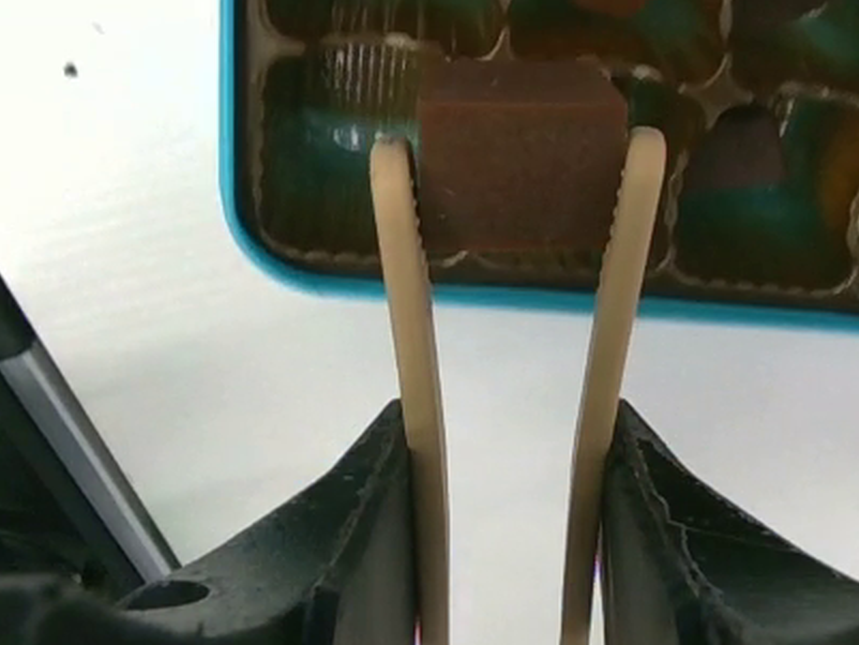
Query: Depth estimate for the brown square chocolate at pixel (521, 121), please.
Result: The brown square chocolate at pixel (521, 121) sits about 0.105 m away.
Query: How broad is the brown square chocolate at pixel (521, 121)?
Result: Maybe 0.024 m.
